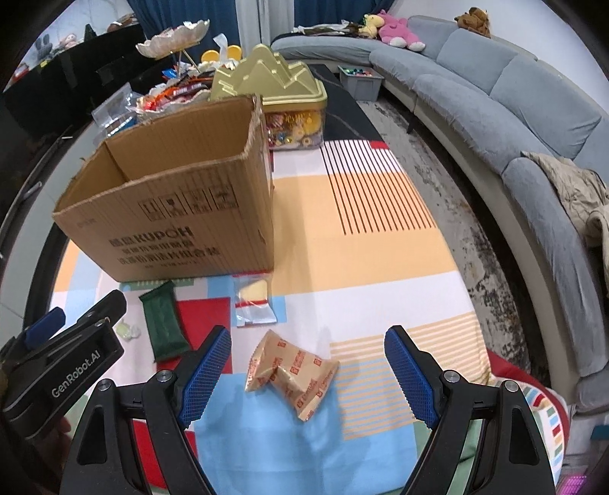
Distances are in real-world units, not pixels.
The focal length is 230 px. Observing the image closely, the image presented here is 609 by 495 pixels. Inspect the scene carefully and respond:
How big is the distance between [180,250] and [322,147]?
0.31 meters

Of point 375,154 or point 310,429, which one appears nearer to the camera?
point 310,429

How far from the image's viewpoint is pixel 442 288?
25.6 cm

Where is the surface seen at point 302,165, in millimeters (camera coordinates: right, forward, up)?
(-9, 365, 161)

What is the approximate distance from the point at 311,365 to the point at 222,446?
0.441ft

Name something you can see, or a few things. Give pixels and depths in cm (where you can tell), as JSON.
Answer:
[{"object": "clear pouch", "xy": [254, 300]}, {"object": "tan packet", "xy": [290, 371], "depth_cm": 17.8}]

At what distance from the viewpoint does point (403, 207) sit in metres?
0.32

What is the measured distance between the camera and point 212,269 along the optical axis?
9.62 inches

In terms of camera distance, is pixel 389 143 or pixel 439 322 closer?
pixel 439 322

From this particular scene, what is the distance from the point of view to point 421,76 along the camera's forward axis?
30.91 inches

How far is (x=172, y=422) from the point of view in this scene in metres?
0.05

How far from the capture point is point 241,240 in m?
0.21

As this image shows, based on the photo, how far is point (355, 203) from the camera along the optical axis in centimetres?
32.1

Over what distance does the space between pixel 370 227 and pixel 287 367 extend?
204 mm

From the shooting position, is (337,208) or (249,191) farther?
(337,208)

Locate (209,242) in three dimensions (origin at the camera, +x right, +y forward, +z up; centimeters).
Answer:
(-9.1, 20.3, 1.8)

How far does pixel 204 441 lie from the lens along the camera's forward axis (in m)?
0.17

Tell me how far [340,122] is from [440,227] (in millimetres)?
590
